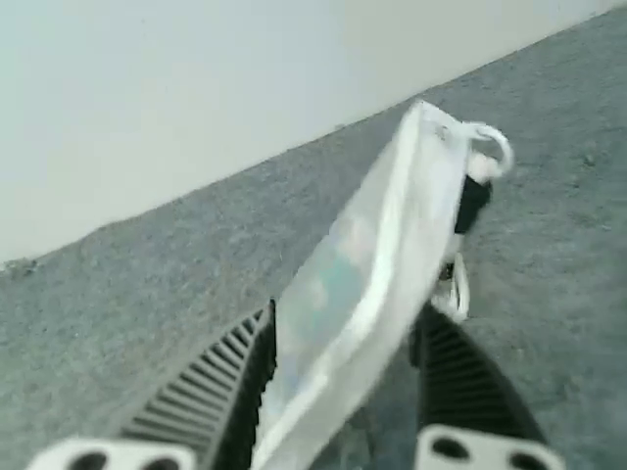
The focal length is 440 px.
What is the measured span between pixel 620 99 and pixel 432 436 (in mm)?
421

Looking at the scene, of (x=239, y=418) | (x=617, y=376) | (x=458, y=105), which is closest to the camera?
(x=239, y=418)

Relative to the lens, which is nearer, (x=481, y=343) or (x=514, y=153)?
(x=481, y=343)

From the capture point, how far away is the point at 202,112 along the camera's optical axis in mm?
516

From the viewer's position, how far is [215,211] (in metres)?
0.42

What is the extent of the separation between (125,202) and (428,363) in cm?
52.3

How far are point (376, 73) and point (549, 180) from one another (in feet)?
0.88

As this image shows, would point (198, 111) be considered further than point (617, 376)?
Yes

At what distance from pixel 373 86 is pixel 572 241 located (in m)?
0.32

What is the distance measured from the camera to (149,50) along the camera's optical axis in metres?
0.46

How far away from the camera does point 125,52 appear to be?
45.3 centimetres

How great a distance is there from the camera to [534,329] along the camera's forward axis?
0.26m

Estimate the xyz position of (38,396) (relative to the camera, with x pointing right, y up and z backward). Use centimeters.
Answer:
(-20.6, -11.8, -33.2)

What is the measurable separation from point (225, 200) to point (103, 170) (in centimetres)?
19.2

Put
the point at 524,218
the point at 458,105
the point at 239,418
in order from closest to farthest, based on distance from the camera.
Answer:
the point at 239,418, the point at 524,218, the point at 458,105

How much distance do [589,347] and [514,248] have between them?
0.08 metres

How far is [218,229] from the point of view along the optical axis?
40.2 cm

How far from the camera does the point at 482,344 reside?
26.5 cm

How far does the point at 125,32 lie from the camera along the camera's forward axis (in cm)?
44.1

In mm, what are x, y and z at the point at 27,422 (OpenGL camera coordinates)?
(-207, -133, -319)

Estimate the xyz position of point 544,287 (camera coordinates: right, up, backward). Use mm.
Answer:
(145, -31, -279)

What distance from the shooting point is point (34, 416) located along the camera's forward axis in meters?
0.32

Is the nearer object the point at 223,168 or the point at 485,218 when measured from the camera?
the point at 485,218
